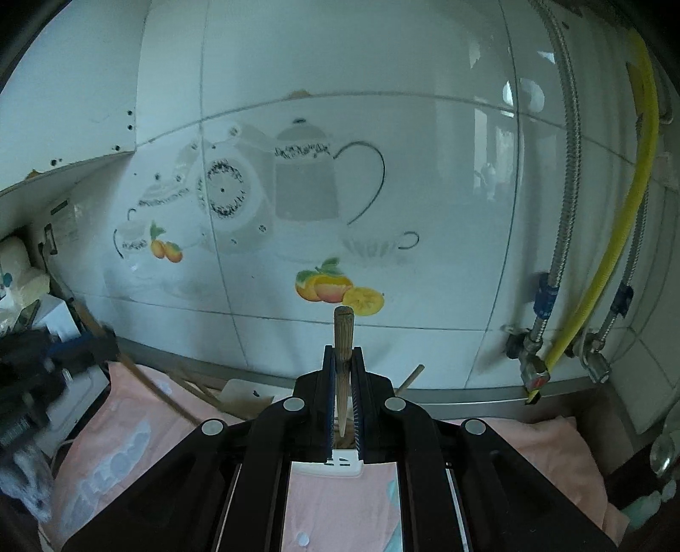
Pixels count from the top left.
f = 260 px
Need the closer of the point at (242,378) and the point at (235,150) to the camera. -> It looks like the point at (235,150) is nearer.
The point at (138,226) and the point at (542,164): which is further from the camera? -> I'd go with the point at (138,226).
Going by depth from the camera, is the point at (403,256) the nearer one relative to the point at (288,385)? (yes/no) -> yes
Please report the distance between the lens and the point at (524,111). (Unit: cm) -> The point at (524,111) sits about 16.0 cm away.
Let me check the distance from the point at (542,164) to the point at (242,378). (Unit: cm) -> Around 48.5 cm, point to point.
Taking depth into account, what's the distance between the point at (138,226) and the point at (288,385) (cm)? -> I'd say 32.7 cm.
